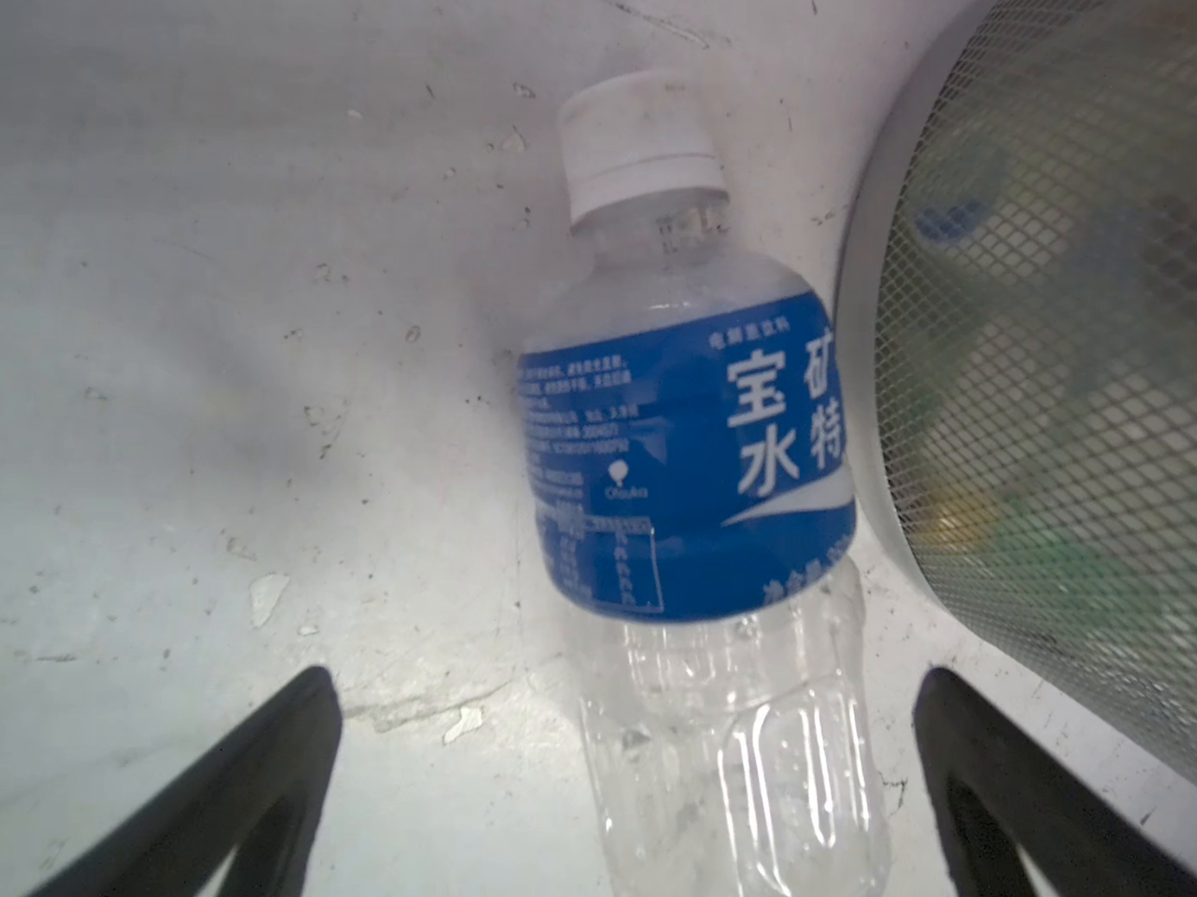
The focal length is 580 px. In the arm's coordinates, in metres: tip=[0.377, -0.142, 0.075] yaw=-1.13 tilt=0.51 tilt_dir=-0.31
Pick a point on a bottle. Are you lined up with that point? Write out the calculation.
Bottle: at (679, 371)
Going straight down, the gripper lands at: (545, 565)
Gap right in the image ≈ 0.010 m
Gap up in the image ≈ 0.051 m
Image right, in the arm's axes = (cos(yaw), sin(yaw)) = (cos(-1.13), sin(-1.13)) = (0.427, -0.904)
Image up, in the arm's axes = (-sin(yaw), cos(yaw)) = (0.904, 0.427)
Move = gap right * image right + gap up * image up = 0.010 * (0.427, -0.904) + 0.051 * (0.904, 0.427) = (0.050, 0.013) m
Goal = tip + move = (0.377, -0.142) + (0.050, 0.013) = (0.427, -0.129) m
Distance to move = sqrt(0.050^2 + 0.013^2) = 0.052 m
Lined up (within 0.02 m)? 0.052 >= 0.02, so no
